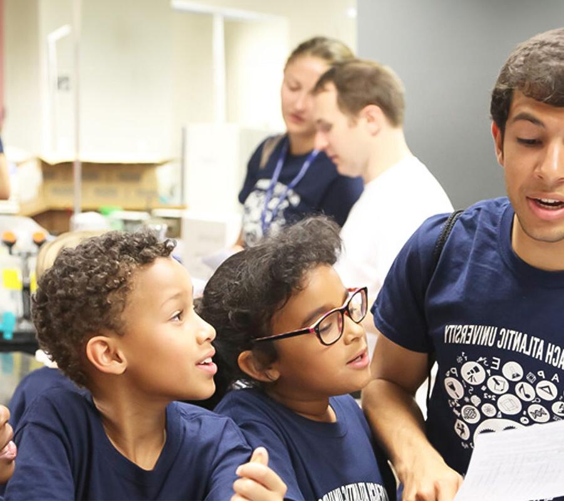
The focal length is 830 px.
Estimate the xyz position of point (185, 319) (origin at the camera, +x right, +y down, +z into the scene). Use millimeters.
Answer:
(-138, 99, 1188)

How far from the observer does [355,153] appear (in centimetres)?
215

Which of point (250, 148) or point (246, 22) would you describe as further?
point (246, 22)

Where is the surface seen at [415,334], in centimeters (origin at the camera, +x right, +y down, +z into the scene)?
(22, 14, 137)

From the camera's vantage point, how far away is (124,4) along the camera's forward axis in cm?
695

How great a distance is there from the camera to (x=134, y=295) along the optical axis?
117cm

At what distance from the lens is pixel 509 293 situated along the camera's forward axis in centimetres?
124

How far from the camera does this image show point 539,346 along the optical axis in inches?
46.8

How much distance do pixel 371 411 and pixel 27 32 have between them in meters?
6.47

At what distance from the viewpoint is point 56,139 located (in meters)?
6.79

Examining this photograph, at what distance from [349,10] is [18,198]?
2963mm

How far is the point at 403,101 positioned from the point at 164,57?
5.38 metres

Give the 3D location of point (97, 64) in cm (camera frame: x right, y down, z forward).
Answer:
(-153, -154, 693)

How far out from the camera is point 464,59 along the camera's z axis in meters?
1.94

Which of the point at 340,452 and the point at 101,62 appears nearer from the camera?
the point at 340,452

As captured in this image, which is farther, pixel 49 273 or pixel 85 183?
pixel 85 183

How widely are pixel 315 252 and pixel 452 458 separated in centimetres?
39

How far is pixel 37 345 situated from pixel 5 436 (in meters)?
1.72

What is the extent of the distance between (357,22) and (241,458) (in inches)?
57.3

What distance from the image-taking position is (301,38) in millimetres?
6641

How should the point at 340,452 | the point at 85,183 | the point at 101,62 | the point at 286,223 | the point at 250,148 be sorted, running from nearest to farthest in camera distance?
the point at 340,452
the point at 286,223
the point at 85,183
the point at 250,148
the point at 101,62

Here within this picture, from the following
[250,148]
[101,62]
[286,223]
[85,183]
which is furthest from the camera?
[101,62]

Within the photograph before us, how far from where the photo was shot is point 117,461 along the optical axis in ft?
3.68
